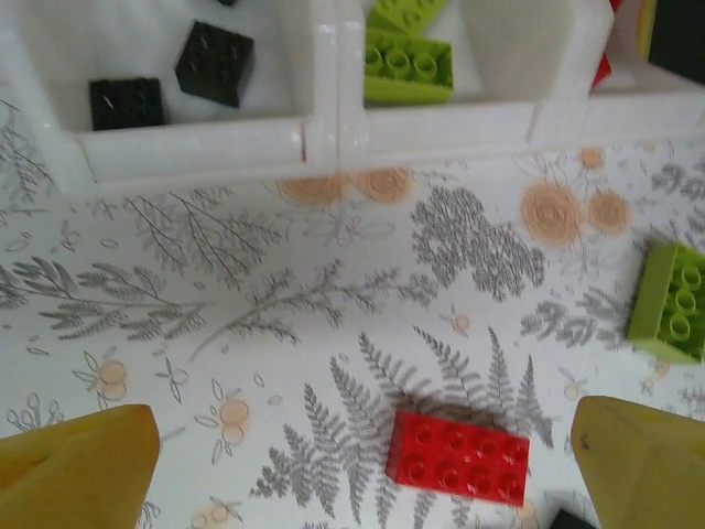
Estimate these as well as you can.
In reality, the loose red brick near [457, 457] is thirty-two millimetres wide.
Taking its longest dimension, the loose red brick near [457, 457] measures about sixty-six millimetres.
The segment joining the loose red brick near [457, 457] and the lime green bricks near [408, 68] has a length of two hundred three millimetres.
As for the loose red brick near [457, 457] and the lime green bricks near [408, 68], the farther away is the lime green bricks.
